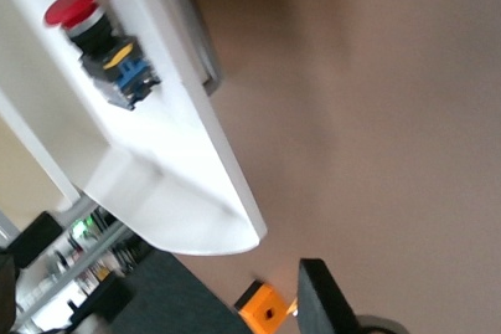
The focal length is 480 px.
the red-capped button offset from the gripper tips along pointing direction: 125mm.
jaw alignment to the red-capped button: Left 54mm, then up 108mm.
